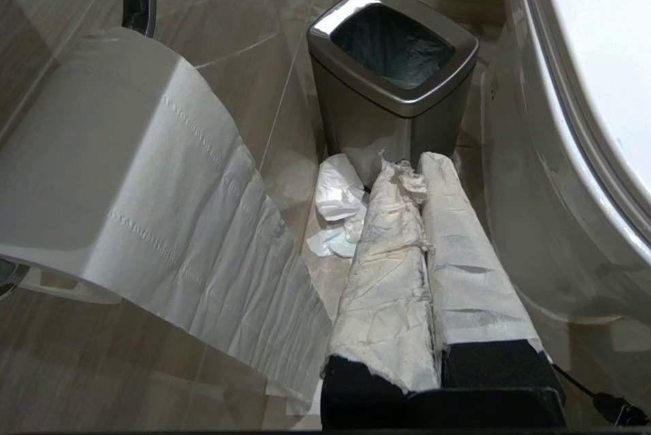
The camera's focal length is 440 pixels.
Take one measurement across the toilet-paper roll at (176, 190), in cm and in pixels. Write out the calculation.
Actual size ≈ 9.8 cm
Endpoints: (132, 302), (215, 96)
Apparent size = √((215 - 132)² + (302 - 96)²) = 222 px
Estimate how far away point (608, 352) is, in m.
0.69
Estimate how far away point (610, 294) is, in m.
0.47
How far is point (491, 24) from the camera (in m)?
1.07
